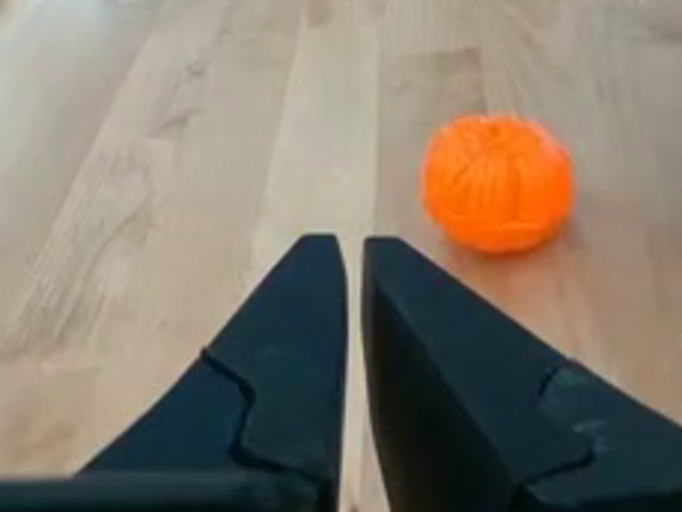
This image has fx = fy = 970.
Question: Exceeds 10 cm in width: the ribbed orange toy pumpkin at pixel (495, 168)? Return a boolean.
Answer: False

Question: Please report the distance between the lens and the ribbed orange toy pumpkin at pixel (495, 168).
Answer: 32.4 cm.

